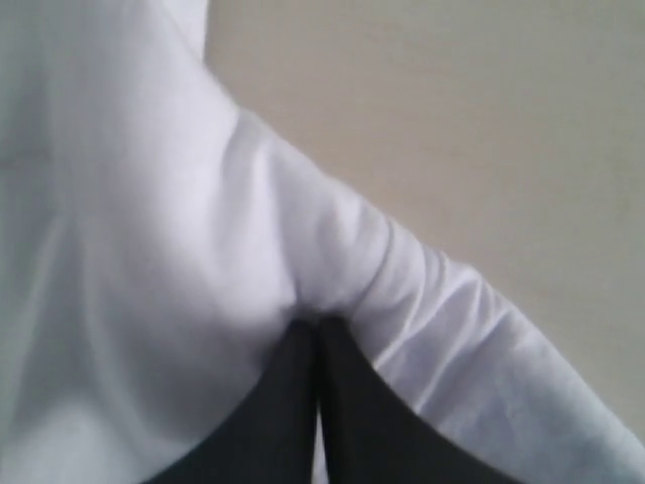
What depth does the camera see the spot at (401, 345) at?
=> From the viewpoint of this photo, the spot at (401, 345) is 11.6 centimetres away.
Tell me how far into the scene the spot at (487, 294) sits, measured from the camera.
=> The camera sees the spot at (487, 294) at a depth of 11.9 centimetres.
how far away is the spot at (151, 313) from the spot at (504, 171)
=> Going straight from the spot at (504, 171) to the spot at (151, 313) covers 8.8 centimetres.
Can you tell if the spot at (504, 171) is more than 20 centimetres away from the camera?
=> nope
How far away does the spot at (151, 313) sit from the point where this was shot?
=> From where the picture was taken, the spot at (151, 313) is about 11.4 centimetres away.
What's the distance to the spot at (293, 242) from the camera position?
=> In this image, the depth of the spot at (293, 242) is roughly 11.5 centimetres.
